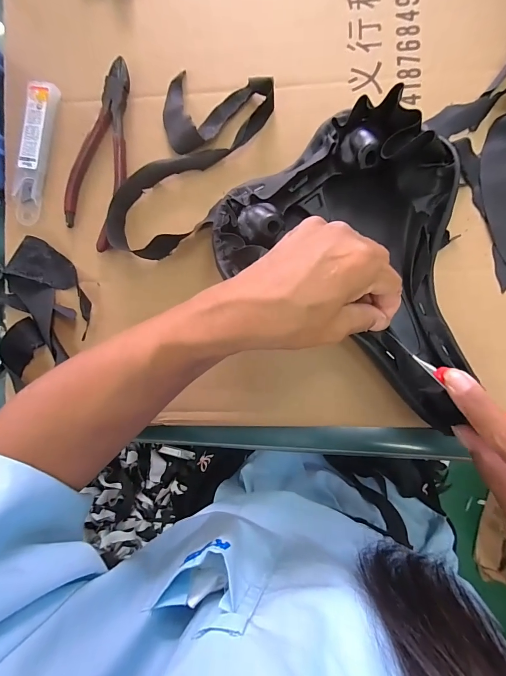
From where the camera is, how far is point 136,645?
167mm

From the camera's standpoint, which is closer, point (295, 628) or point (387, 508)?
point (295, 628)

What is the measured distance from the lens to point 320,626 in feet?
0.544

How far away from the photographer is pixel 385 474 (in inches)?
16.49

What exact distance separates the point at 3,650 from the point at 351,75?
42.6 cm

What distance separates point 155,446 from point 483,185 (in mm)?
1045

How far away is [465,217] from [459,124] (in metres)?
0.078

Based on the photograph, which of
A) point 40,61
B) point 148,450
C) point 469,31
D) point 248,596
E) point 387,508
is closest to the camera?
point 248,596

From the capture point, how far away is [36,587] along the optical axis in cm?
14.5

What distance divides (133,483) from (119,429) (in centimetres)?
95.4

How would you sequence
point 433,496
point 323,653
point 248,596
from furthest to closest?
point 433,496 → point 248,596 → point 323,653

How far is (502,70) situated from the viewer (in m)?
0.263

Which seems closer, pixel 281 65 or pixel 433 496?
pixel 281 65

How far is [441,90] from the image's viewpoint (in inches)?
10.59

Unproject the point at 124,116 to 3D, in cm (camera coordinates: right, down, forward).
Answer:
(-11.7, -20.0, 28.7)

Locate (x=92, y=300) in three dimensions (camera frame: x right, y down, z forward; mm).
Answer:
(-147, -34, 289)

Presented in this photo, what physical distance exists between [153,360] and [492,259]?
281mm

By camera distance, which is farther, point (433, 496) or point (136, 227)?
point (433, 496)

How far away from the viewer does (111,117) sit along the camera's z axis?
0.938 feet

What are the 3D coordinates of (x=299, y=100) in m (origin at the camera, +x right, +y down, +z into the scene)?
(0.041, -0.209, 0.279)

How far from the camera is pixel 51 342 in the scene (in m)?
0.283

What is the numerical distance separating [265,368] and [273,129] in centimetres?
21.3

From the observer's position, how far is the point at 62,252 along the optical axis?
0.292 meters
